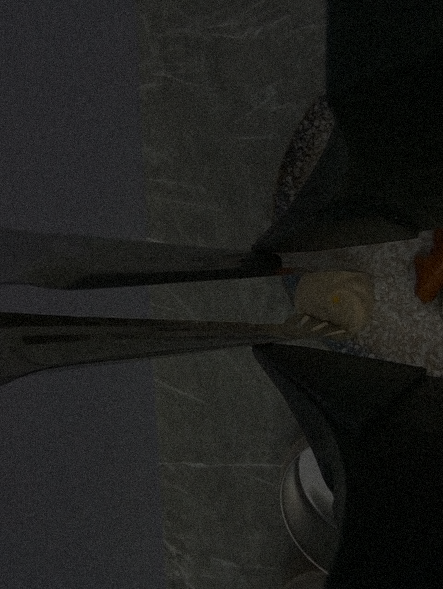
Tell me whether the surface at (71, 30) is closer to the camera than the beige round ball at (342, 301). No
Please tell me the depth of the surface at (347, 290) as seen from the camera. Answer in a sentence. Relative to the camera, the surface at (347, 290) sits at a depth of 26.3 centimetres.
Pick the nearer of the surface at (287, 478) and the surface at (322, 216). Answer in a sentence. Measured from the camera, the closer of the surface at (287, 478) and the surface at (322, 216) is the surface at (322, 216).
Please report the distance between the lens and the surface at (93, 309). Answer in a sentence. From where the picture was taken, the surface at (93, 309) is about 32.2 centimetres away.
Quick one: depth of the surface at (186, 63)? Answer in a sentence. The range from the camera to the surface at (186, 63) is 35.8 centimetres.
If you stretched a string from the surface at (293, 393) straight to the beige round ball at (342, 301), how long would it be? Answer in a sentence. The real-world distance between the surface at (293, 393) and the beige round ball at (342, 301) is approximately 17.5 centimetres.
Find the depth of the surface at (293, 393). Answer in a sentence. The camera's distance to the surface at (293, 393) comes out to 10.2 centimetres.
